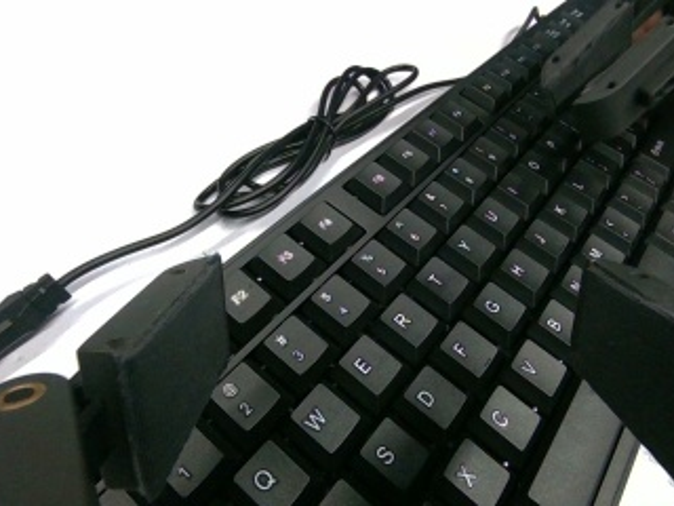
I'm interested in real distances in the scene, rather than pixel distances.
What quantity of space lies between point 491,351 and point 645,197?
108 mm

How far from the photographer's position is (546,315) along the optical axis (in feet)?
0.470

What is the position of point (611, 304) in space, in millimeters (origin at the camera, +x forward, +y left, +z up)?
(81, -51, -10)

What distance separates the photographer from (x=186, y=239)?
0.562 ft

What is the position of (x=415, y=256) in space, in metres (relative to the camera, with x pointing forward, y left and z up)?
(0.152, -0.027, -0.001)

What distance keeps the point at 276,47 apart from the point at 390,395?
203 mm

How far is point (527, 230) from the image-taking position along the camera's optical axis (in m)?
0.164

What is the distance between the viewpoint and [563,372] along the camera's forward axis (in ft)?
0.436

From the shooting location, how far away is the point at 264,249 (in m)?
0.145

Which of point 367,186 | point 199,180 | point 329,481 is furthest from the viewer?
point 199,180

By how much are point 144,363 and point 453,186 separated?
135 millimetres

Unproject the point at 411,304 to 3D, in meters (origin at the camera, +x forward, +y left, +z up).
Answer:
(0.140, -0.023, -0.016)

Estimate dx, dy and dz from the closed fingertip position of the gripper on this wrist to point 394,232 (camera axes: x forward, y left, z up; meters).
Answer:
(0.042, -0.004, 0.014)

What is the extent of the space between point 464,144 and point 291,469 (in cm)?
14.3

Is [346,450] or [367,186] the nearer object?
[346,450]

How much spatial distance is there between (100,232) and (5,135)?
6.8cm

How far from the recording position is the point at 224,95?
223 mm

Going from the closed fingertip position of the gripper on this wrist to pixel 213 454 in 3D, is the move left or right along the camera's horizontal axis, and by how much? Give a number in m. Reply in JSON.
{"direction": "left", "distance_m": 0.045}

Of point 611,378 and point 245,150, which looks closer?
point 611,378

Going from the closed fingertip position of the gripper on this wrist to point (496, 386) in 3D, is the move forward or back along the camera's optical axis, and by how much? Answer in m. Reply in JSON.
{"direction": "forward", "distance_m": 0.018}

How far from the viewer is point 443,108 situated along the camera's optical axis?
198 millimetres

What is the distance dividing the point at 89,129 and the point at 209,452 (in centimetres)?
15.3

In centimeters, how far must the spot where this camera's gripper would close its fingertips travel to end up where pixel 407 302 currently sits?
2.9

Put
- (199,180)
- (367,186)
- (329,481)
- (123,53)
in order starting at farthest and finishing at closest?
(123,53)
(199,180)
(367,186)
(329,481)

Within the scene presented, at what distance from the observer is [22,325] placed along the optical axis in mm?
137

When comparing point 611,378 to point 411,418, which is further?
point 411,418

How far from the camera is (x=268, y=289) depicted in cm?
14.1
